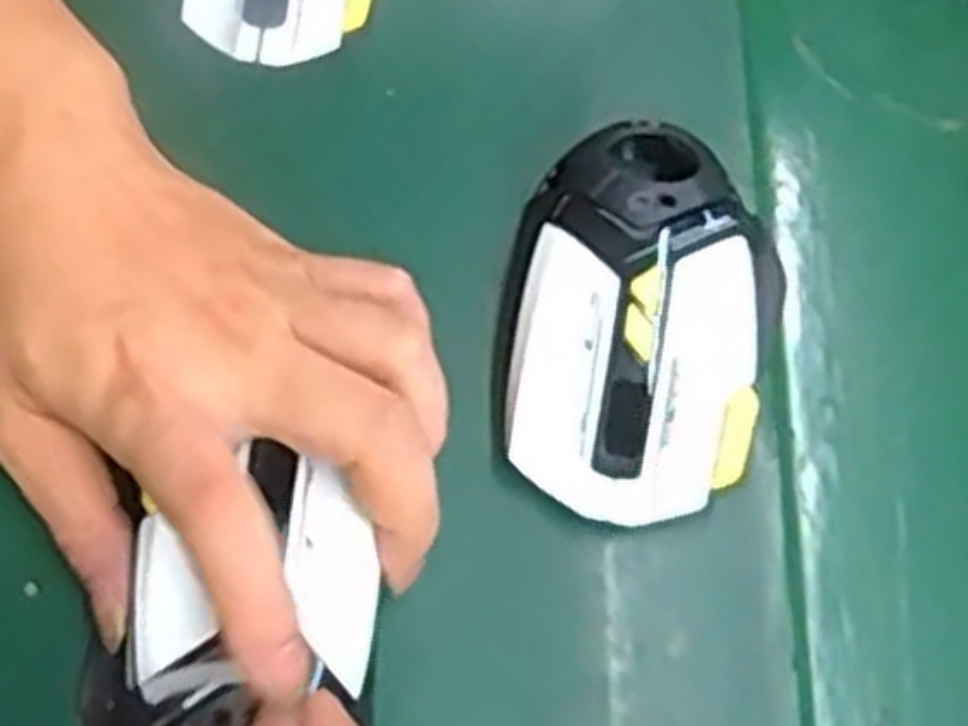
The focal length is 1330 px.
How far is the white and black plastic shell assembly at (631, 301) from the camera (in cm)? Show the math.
Edges: (639, 122), (623, 530)
Actual size ≈ 11.4 cm
Apparent size = sqrt((639 - 623)^2 + (530 - 122)^2) = 408 px
Depth = focal length * actual size / apparent size = 1330 * 11.4 / 408 = 37.2 cm
